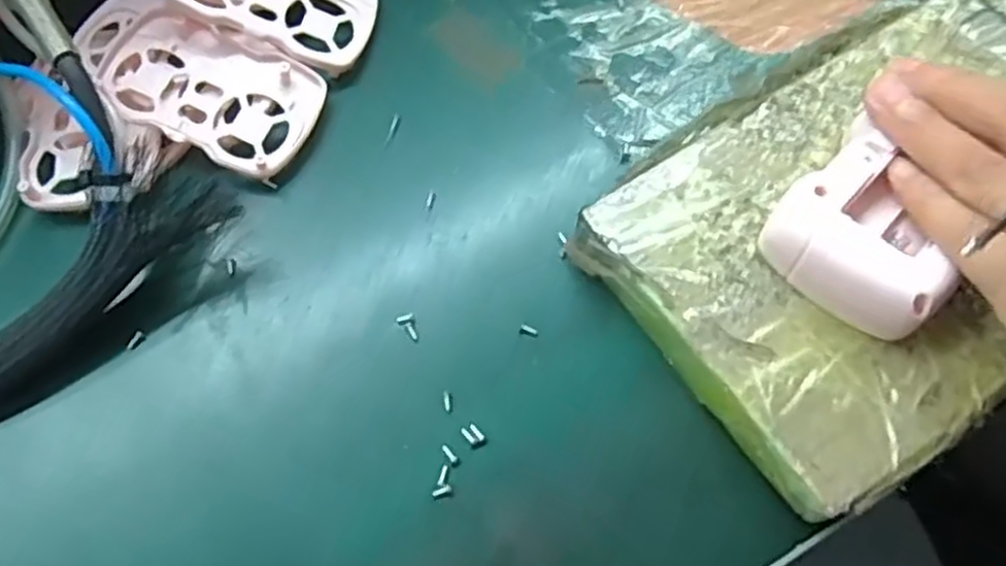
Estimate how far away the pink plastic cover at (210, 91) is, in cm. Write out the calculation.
Opposite edges: (111, 43), (309, 138)
Real size ≈ 9.1 cm
Size in pixels = sqrt((309 - 111)^2 + (138 - 43)^2) = 220 px
Focal length ≈ 750 px
Distance from the camera = focal length * real size / size in pixels = 750 * 9.1 / 220 = 31.0 cm
